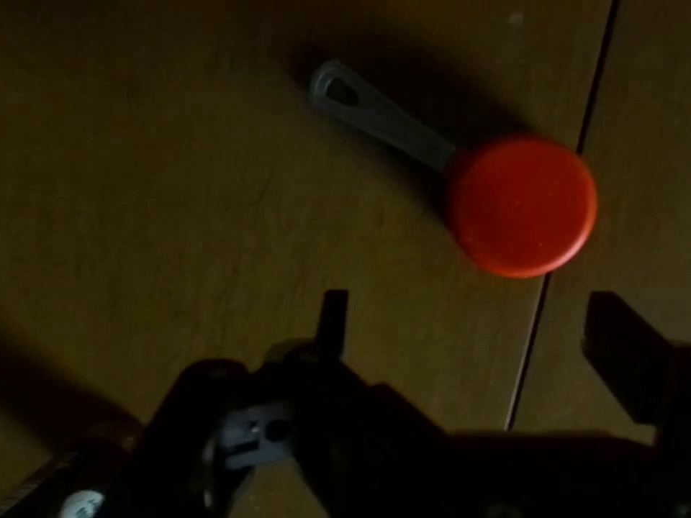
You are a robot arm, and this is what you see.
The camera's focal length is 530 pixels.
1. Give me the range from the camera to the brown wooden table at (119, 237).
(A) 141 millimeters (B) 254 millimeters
B
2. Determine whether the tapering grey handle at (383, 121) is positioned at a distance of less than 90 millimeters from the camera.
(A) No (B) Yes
A
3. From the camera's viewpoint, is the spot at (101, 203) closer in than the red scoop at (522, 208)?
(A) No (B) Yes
A
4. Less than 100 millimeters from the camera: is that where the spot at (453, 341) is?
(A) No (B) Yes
A
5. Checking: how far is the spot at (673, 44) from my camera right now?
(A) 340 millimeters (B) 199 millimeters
B
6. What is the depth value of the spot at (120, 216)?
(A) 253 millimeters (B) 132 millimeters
A
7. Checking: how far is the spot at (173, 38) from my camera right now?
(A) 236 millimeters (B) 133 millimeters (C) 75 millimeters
A
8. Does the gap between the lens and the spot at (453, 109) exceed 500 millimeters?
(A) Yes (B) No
B
